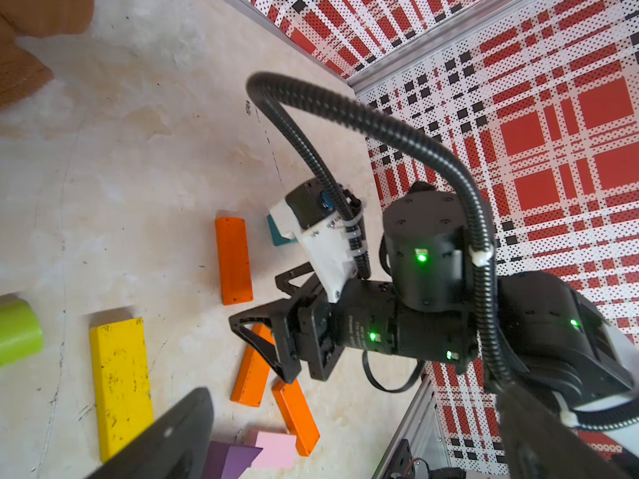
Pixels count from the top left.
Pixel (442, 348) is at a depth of 0.207 m.
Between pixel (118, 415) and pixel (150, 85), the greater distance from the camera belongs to pixel (150, 85).
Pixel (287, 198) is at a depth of 0.237 m.
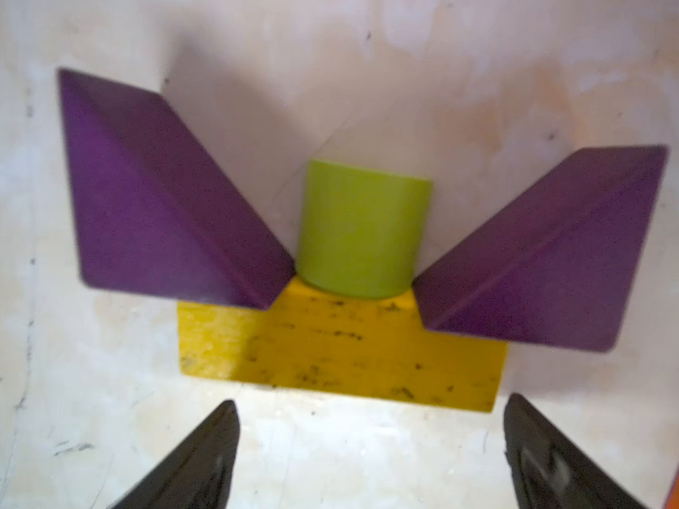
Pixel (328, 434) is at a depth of 0.114 m.
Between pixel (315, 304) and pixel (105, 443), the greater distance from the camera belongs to pixel (105, 443).
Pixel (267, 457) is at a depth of 0.118 m.
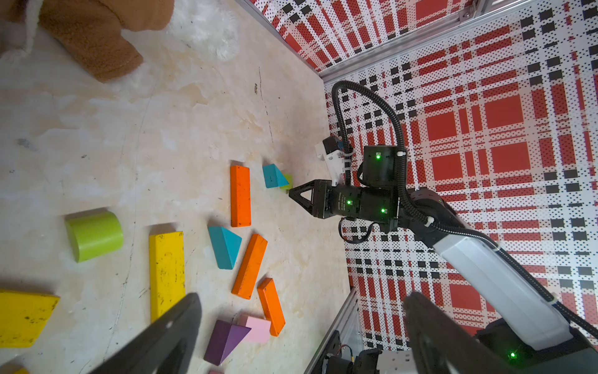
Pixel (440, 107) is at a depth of 0.615 m.
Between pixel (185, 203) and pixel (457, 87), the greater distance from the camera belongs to pixel (457, 87).
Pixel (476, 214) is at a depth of 0.585 m.
